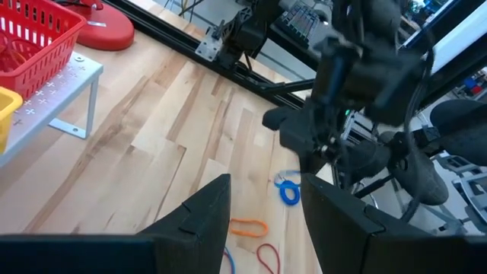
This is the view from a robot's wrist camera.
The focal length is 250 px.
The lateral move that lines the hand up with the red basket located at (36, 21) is 22 cm to the left.
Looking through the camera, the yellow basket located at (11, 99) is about 17 cm away.
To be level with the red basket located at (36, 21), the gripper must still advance 18 cm.
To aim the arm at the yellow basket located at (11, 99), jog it 17 cm to the left and 2 cm up.
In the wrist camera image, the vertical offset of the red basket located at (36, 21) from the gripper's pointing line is 8 cm up.
